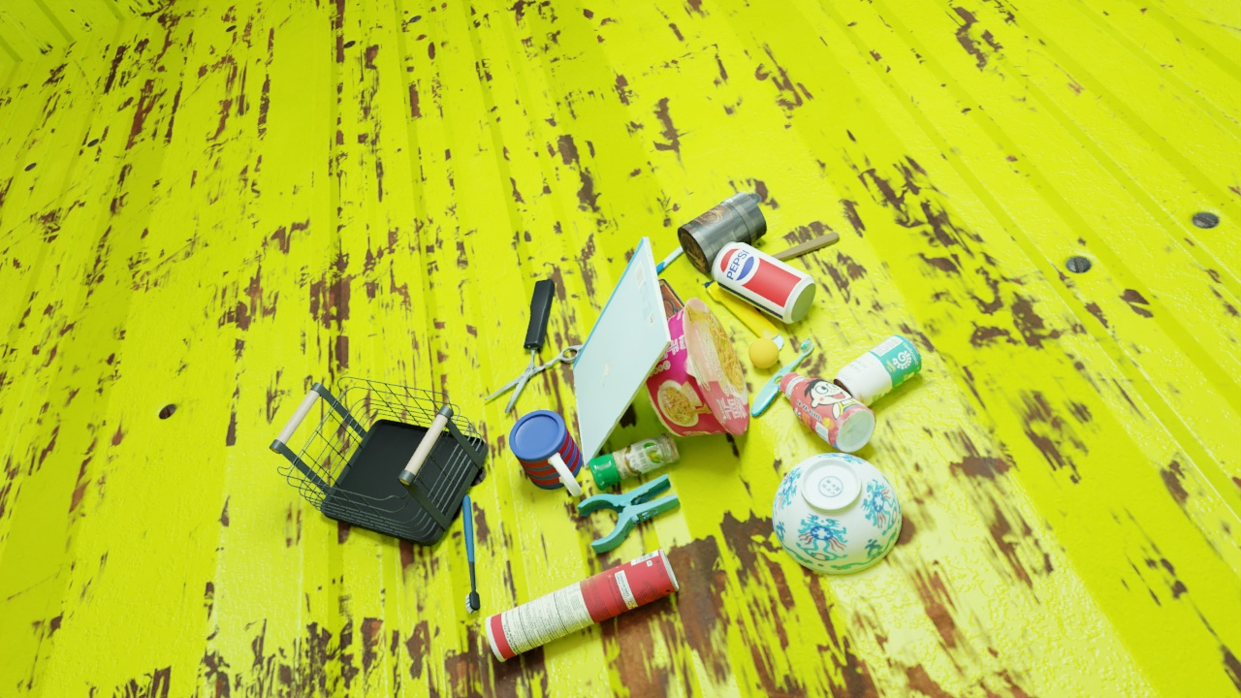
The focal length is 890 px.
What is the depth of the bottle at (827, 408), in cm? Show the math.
Edge pixels: (782, 377), (869, 441)
Actual span across the view ≈ 13.0 cm
Span in pixels = √((869 − 782)² + (441 − 377)²) = 108 px
Depth = focal length × actual span ÷ span in pixels = 890 × 13.0 ÷ 108 = 107.1 cm
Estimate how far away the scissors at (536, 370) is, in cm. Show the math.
Edge pixels: (505, 407), (582, 346)
Actual span across the view ≈ 14.0 cm
Span in pixels = √((582 − 505)² + (407 − 346)²) = 98 px
Depth = focal length × actual span ÷ span in pixels = 890 × 14.0 ÷ 98 = 127.1 cm
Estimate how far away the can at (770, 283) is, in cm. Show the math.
Edge pixels: (715, 257), (810, 305)
Actual span across the view ≈ 14.6 cm
Span in pixels = √((810 − 715)² + (305 − 257)²) = 106 px
Depth = focal length × actual span ÷ span in pixels = 890 × 14.6 ÷ 106 = 122.6 cm
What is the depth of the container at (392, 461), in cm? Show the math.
Edge pixels: (283, 427), (479, 480)
Actual span across the view ≈ 26.6 cm
Span in pixels = √((479 − 283)² + (480 − 427)²) = 203 px
Depth = focal length × actual span ÷ span in pixels = 890 × 26.6 ÷ 203 = 116.6 cm
